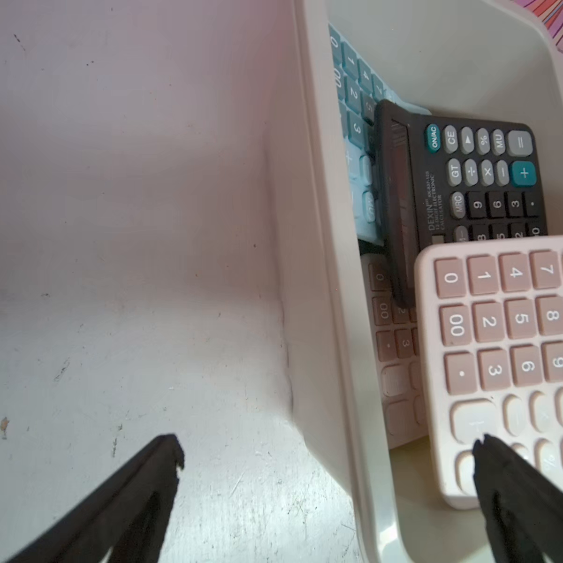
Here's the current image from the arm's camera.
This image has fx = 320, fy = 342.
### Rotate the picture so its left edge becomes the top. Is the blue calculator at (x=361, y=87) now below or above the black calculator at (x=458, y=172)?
above

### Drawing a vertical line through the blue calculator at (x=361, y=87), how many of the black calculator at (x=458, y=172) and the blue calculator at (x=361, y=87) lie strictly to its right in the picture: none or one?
one

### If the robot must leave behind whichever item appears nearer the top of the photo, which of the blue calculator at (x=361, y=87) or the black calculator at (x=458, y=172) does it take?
the black calculator

